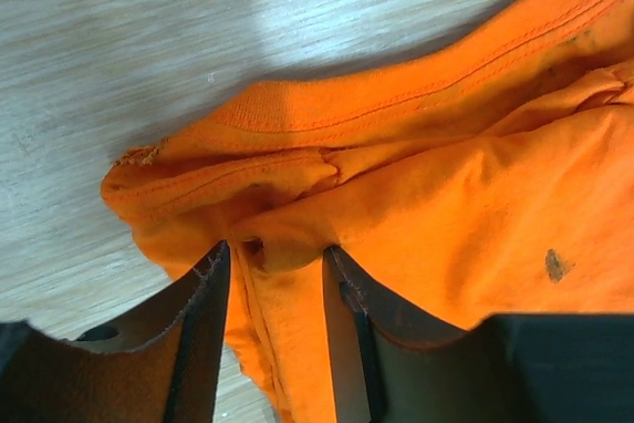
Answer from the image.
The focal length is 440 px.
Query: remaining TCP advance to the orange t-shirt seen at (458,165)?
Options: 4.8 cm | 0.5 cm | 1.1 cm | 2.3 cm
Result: 2.3 cm
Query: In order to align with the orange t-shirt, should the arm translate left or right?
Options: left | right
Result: right
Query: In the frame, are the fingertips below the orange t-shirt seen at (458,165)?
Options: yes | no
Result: yes
